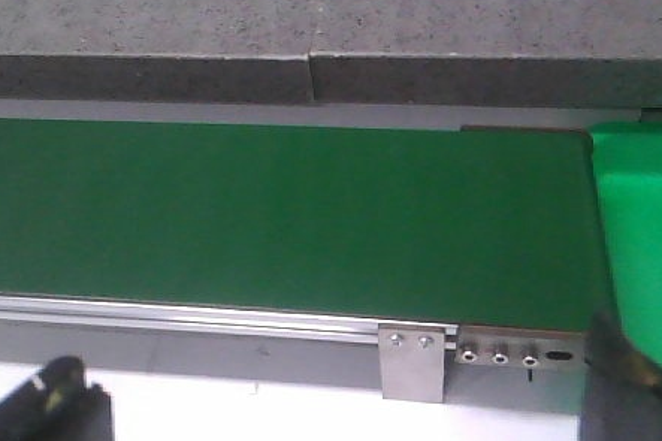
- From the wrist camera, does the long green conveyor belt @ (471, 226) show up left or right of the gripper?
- Right.
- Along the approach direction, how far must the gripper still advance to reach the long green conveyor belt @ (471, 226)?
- 27.7 cm.
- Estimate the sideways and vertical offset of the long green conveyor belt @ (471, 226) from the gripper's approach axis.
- Right: 7.5 cm / down: 8.4 cm.
